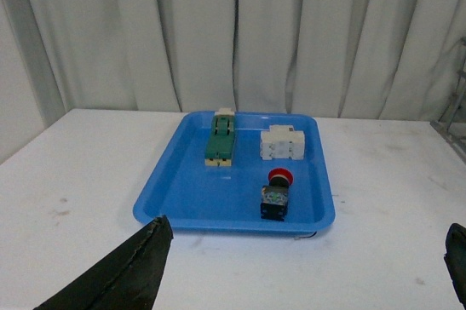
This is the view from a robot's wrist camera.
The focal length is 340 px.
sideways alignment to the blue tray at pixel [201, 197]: Left 0.12 m
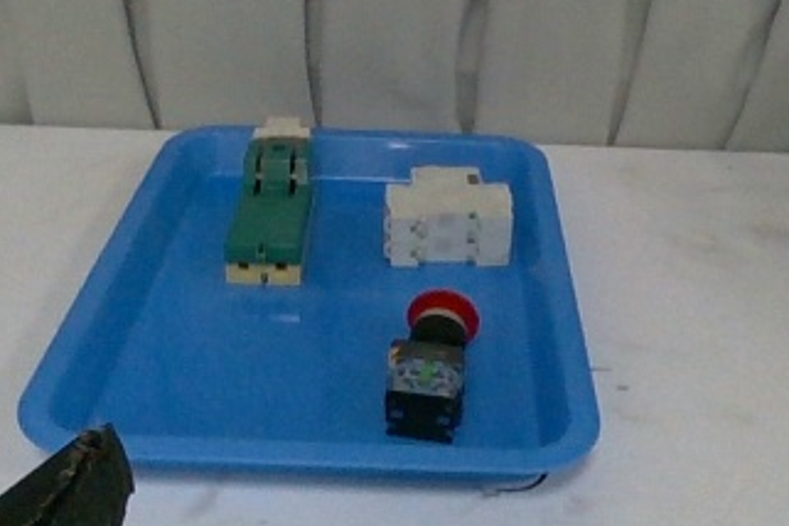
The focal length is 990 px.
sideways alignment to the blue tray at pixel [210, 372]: Left 0.12 m
